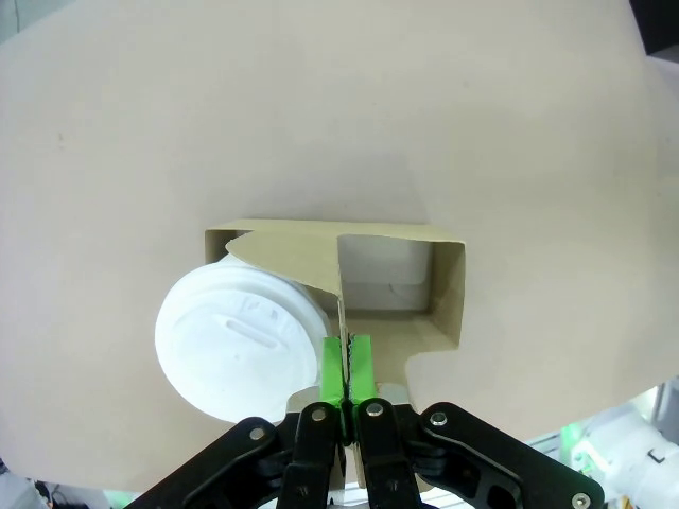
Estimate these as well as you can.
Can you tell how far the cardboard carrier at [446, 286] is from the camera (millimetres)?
335mm

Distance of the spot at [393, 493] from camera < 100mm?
Yes

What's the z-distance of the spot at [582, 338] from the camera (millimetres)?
372mm

